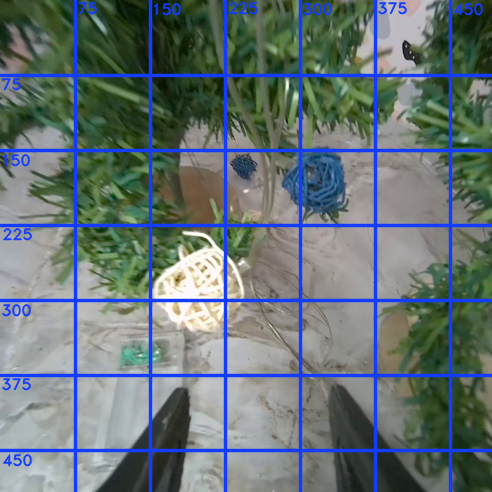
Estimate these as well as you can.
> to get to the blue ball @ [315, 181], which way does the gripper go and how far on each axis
Right by 0.025 m, then up by 0.055 m, then forward by 0.064 m.
